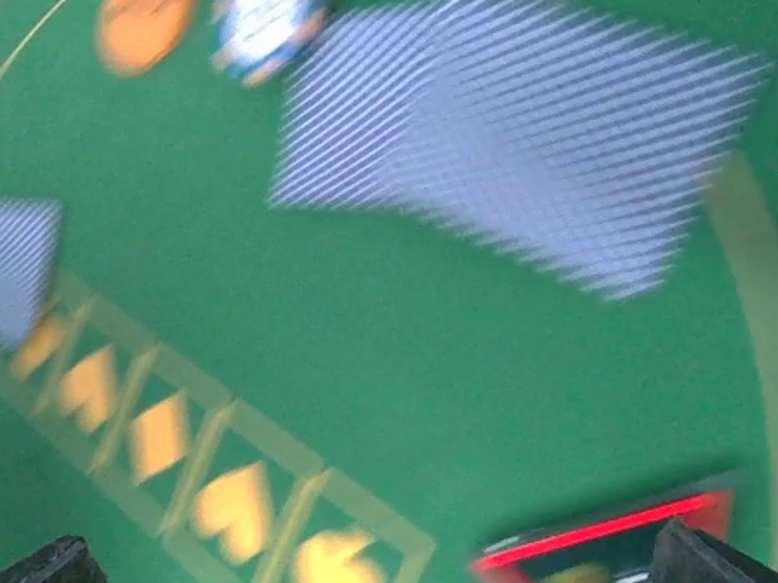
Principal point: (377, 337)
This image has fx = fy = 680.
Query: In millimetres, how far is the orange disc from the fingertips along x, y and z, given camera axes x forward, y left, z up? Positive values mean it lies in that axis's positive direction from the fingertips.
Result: (175, 92, 167)
